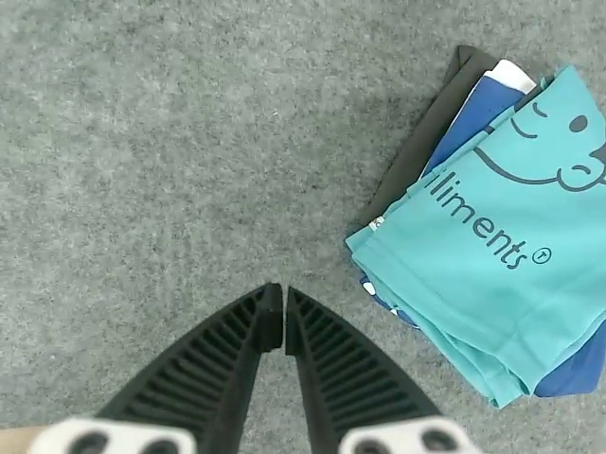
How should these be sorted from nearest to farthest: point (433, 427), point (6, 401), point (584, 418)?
1. point (433, 427)
2. point (6, 401)
3. point (584, 418)

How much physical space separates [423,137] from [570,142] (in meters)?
0.088

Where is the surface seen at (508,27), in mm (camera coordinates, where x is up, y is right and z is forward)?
(148, 146, 318)

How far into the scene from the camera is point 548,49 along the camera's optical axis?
327 mm

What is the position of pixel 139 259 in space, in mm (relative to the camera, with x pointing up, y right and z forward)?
(-20, -108, 269)

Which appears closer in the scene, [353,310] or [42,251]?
[42,251]

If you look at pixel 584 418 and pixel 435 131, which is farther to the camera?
pixel 584 418

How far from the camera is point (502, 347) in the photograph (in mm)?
237

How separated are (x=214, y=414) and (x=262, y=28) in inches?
10.09

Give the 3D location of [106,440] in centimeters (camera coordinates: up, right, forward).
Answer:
(-3.5, -3.4, 7.0)

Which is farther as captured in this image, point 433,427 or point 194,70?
point 194,70

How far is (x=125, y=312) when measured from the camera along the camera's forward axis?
26.7cm

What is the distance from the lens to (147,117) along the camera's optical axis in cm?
26.5

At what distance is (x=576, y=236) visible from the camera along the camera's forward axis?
0.262 metres

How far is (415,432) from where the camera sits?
74 millimetres

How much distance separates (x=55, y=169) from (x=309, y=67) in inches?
6.69

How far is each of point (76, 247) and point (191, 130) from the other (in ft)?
0.329

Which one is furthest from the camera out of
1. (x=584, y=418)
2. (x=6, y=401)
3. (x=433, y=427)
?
(x=584, y=418)

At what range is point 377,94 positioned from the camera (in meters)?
0.296

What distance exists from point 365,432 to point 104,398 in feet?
0.804

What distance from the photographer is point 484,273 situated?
0.853ft

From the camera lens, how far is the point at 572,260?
0.264 metres

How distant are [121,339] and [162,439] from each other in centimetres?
21.9
